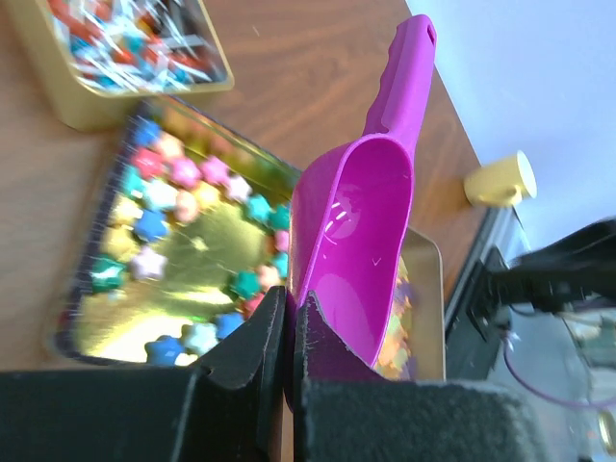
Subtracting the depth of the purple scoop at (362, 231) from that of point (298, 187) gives -0.029 m.
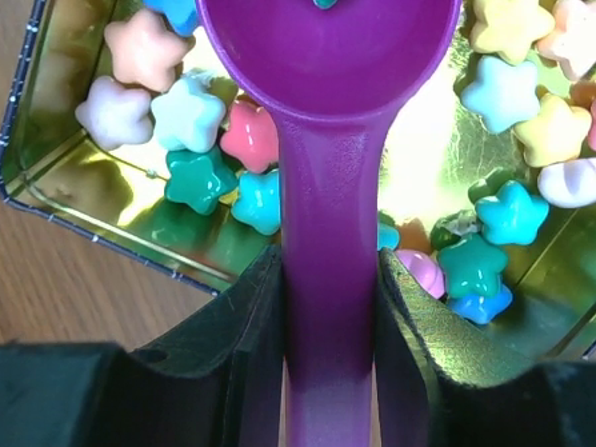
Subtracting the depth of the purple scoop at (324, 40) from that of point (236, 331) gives -0.033 m.
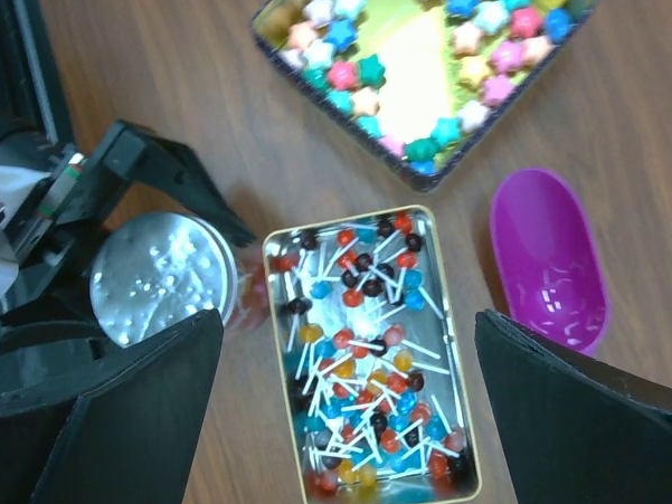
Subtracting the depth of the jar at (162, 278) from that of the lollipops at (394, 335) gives 0.070 m.
